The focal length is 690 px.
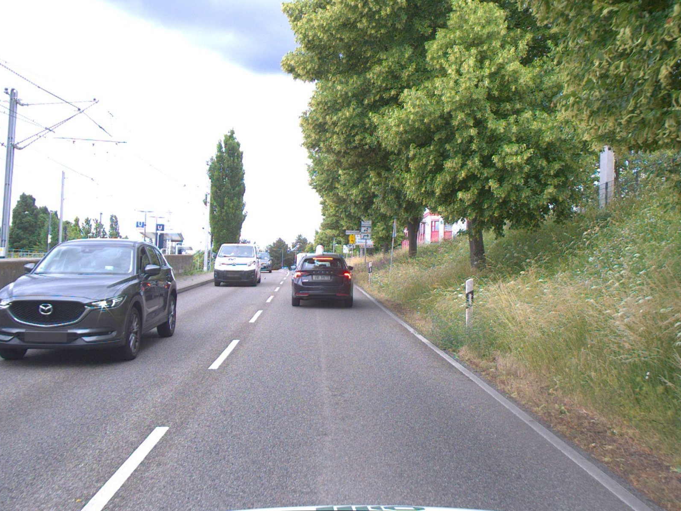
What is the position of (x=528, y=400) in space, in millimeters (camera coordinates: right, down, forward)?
(1971, 1446, 7221)

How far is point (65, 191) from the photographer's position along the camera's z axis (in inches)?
2256

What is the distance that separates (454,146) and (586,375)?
339 inches

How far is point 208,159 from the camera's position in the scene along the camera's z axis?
6340cm

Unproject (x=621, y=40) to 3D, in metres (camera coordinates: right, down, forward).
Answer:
(2.08, -1.52, 5.11)

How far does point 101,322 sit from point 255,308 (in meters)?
9.10

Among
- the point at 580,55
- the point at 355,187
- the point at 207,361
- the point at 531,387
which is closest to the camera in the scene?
the point at 580,55

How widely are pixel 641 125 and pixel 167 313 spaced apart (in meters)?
8.63

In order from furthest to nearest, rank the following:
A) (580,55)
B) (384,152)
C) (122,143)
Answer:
(122,143) → (384,152) → (580,55)

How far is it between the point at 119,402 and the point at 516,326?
5.06m

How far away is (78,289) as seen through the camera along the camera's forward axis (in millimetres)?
9640

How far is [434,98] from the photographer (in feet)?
53.1

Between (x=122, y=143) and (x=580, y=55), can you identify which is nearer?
(x=580, y=55)

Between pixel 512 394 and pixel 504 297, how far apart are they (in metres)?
4.03

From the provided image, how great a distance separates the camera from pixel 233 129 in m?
64.1

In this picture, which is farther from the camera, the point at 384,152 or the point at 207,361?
the point at 384,152

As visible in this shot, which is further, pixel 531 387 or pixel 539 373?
pixel 539 373

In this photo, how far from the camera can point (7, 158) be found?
2691 centimetres

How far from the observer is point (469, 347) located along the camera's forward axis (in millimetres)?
10911

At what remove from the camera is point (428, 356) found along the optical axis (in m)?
10.4

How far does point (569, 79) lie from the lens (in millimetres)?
7994

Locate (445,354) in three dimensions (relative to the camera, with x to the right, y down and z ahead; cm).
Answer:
(163, 147, 1070)

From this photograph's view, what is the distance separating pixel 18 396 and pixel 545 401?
553 centimetres
